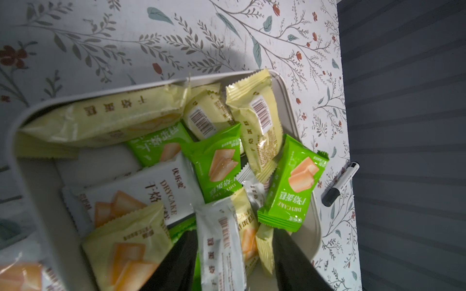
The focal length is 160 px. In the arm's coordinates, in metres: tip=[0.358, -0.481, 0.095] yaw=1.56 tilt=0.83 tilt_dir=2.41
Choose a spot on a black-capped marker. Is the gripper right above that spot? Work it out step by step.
Black-capped marker: pixel (340, 183)
Spot straight below the gripper: (205, 221)
Gap right in the image ≈ 0.291 m
Gap up in the image ≈ 0.006 m
Image right, in the arm's axes = (cos(yaw), sin(yaw)) = (cos(1.56), sin(1.56)) = (0.011, 1.000)
Image up, in the arm's axes = (-sin(yaw), cos(yaw)) = (-1.000, 0.011)
Move = gap right × image right + gap up × image up = 0.291 × (0.011, 1.000) + 0.006 × (-1.000, 0.011) = (-0.003, 0.291) m
Target = tip + move = (0.358, -0.481) + (-0.003, 0.291) = (0.355, -0.190) m
Distance to move = √((-0.003)² + 0.291²) = 0.291 m
Lined up (within 0.02 m)? 0.291 ≥ 0.02, so no
